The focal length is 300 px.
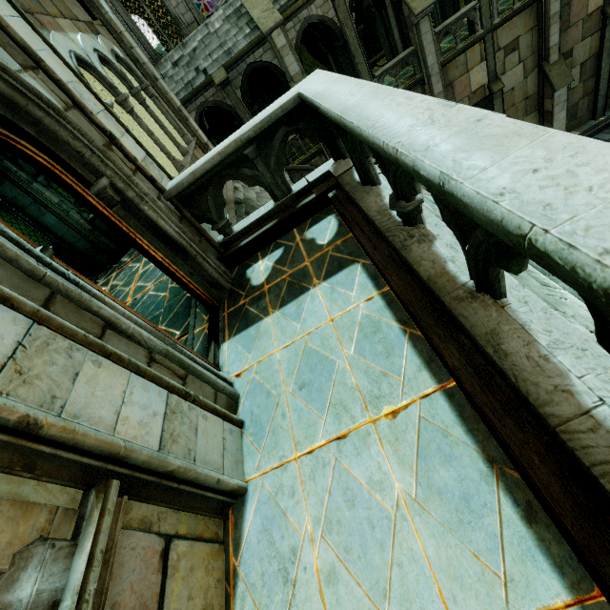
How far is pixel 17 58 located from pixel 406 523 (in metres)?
4.56

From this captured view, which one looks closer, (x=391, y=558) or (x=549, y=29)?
(x=391, y=558)

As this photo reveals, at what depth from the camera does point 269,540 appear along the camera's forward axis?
6.34 ft

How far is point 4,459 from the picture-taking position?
1.27m

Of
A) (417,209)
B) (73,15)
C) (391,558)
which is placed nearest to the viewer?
(391,558)

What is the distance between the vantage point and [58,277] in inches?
72.4

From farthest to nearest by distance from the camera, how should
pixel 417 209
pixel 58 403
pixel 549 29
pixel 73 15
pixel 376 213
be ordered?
pixel 549 29, pixel 73 15, pixel 376 213, pixel 417 209, pixel 58 403

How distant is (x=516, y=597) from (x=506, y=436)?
2.09 ft

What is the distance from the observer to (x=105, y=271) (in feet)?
28.5

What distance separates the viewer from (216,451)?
2191mm

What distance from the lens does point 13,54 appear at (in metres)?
2.60

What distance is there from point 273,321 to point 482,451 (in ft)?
7.02

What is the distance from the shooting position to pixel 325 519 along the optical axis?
6.05 ft

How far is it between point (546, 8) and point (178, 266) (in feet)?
71.8

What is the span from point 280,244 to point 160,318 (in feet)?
8.06

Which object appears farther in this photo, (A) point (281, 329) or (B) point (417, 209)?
(A) point (281, 329)

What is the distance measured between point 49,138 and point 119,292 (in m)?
4.71

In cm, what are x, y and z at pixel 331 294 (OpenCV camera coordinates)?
(26, -11, 303)

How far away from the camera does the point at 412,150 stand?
1396 millimetres

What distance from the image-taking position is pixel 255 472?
227 centimetres

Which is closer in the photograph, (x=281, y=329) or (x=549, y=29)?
(x=281, y=329)

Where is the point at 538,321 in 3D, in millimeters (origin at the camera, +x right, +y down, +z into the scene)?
(1291, 92, 1689)

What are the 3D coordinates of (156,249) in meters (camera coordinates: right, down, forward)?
(-1.65, -0.62, 3.40)
